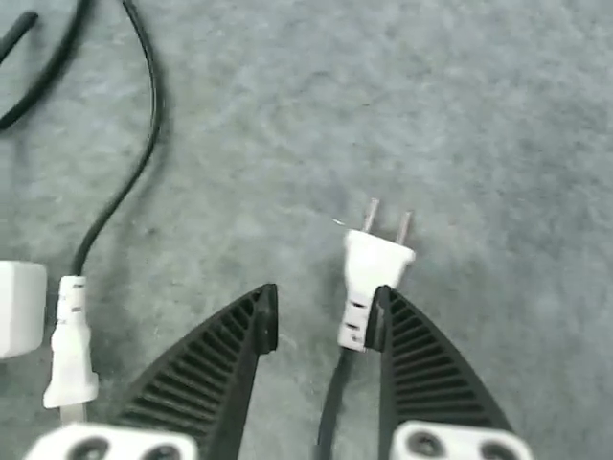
The white socket block near (16, 308) has a depth from the camera of 13.9 centimeters.
Measured from the camera, point (594, 407) is 16.6 centimeters away.
The depth at point (371, 238) is 16.1 centimeters.
From the viewpoint of this photo, point (559, 139) is 19.0 centimeters away.
